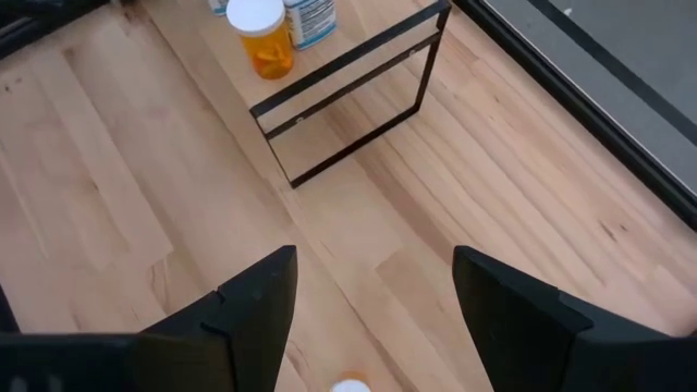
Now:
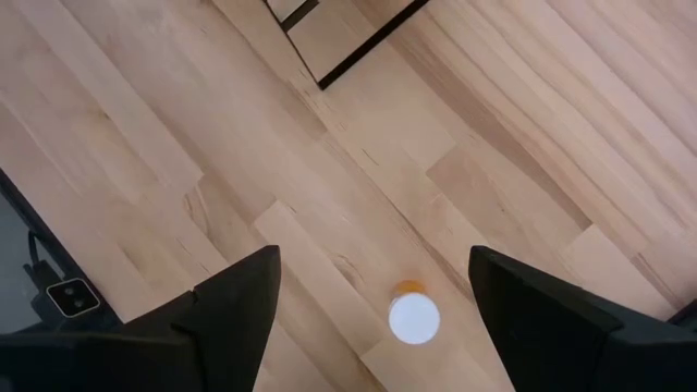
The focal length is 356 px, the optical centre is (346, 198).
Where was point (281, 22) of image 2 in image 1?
[265, 133]
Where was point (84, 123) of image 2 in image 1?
[72, 190]
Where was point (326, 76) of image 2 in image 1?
[298, 178]
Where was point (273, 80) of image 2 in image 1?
[253, 175]
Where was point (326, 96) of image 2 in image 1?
[296, 194]
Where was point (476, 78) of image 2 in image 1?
[422, 194]
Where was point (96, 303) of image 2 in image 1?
hidden
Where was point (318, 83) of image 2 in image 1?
[291, 182]
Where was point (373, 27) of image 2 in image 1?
[342, 145]
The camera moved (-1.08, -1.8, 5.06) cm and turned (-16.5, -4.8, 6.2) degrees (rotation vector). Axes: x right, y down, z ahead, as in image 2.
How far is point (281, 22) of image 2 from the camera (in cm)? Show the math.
In image 1: (265, 133)
Lens distortion: small
Corrected for the turn = (265, 133) rotated by (16.5, 4.8, -6.2) degrees = (277, 29)
Disparity in y = 29 - 22 = 7 px, too small to triangulate
Estimated depth ~ 23.8 cm
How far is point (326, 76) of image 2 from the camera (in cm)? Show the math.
In image 1: (298, 178)
Lens distortion: small
Corrected for the turn = (298, 178) rotated by (16.5, 4.8, -6.2) degrees = (319, 75)
Disparity in x = 319 - 326 = -7 px, too small to triangulate
Estimated depth ~ 38.8 cm
